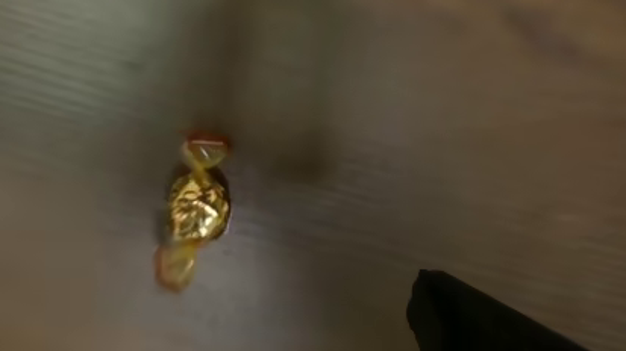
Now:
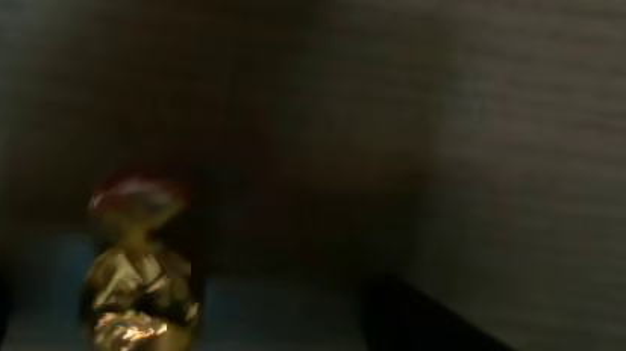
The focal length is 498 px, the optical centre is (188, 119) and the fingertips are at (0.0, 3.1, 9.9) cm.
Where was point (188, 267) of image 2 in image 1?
[223, 188]
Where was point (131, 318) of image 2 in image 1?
[197, 204]
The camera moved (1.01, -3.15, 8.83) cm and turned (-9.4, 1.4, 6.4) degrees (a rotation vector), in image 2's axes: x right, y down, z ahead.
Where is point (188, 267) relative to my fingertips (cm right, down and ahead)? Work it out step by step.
In image 1: (223, 188)
Lens distortion: small
With the camera's turn undone = (223, 188) rotated by (9.4, -1.4, -6.4) degrees = (213, 102)
Parallax in y = 102 - 267 = -165 px
Pixels from centre = 102 - 119 = -17 px
Depth = (focal length * move down - pixels from centre * move ahead) / parallax = (498 * (-3.15) - (-17) * 8.83) / (-165) = (-1568.7 - (-150.11)) / (-165) = -1418.59 / (-165) = 8.6 cm
Right of the camera = (x - centre x) * depth / focal length = (188 - 188) * 8.6 / 498 = 0.0 cm
Down from the camera = (y - centre y) * depth / focal length = (267 - 119) * 8.6 / 498 = 2.6 cm
From the fingertips = (right, down, depth) - fingertips = (0.0, 2.6, 8.6) - (0.0, 3.1, 9.9) = (0.0, -0.5, -1.3) cm
Between the fingers? maybe
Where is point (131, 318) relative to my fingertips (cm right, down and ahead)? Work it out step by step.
In image 1: (197, 204)
Lens distortion: small
With the camera's turn undone = (197, 204) rotated by (9.4, -1.4, -6.4) degrees = (190, 121)
Parallax in y = 121 - 318 = -197 px
Pixels from centre = 121 - 119 = 2 px
Depth = (focal length * move down - pixels from centre * move ahead) / parallax = (498 * (-3.15) - 2 * 8.83) / (-197) = (-1568.7 - 17.66) / (-197) = -1586.36 / (-197) = 8.1 cm
Right of the camera = (x - centre x) * depth / focal length = (131 - 188) * 8.1 / 498 = -0.9 cm
Down from the camera = (y - centre y) * depth / focal length = (318 - 119) * 8.1 / 498 = 3.2 cm
From the fingertips = (right, down, depth) - fingertips = (-0.9, 3.2, 8.1) - (0.0, 3.1, 9.9) = (-0.9, 0.1, -1.8) cm
Between the fingers? yes
